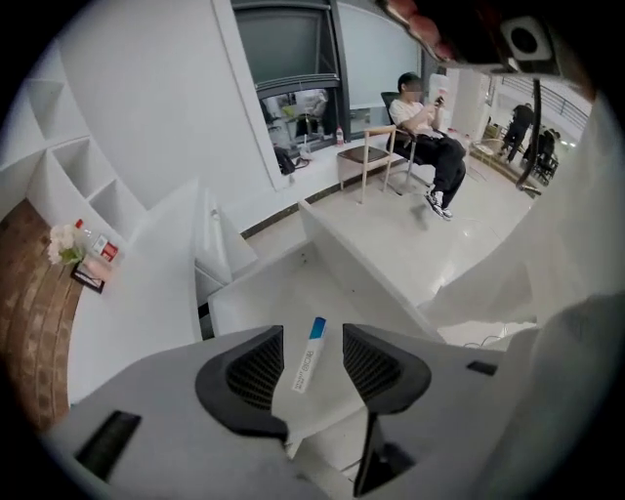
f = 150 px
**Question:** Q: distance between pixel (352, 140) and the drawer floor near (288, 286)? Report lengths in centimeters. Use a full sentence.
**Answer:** Measured in 3D, the distance from pixel (352, 140) to the drawer floor near (288, 286) is 187 cm.

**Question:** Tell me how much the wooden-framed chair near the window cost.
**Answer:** I can't tell the chair's price from the photo.

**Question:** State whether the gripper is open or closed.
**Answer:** It is open.

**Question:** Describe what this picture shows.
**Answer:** A gripper is held over an open white drawer with a slim blue-and-white item inside, in a room with white shelves, a window and a person sitting on a chair in the background.

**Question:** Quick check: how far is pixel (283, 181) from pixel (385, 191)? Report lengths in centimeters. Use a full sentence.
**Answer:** A string stretched from pixel (283, 181) to pixel (385, 191) would measure 107 cm.

